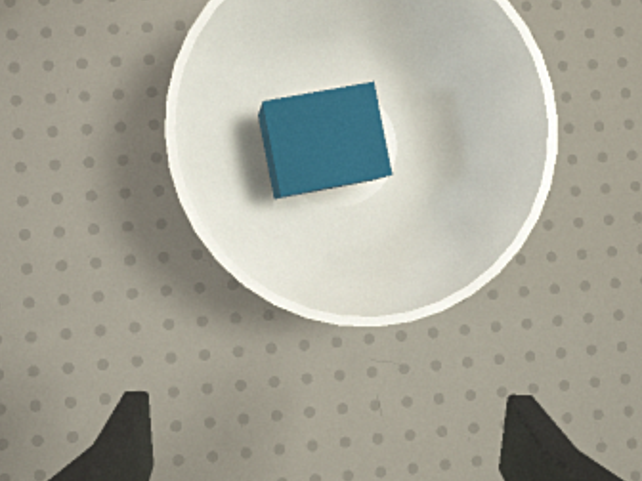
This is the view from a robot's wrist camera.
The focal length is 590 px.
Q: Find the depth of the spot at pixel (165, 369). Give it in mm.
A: 228 millimetres
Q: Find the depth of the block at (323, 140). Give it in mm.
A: 203 millimetres
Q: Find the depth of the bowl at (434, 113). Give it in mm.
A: 232 millimetres
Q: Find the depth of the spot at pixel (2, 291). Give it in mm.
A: 217 millimetres
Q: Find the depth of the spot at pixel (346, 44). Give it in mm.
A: 226 millimetres
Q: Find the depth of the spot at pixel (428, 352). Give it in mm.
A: 246 millimetres
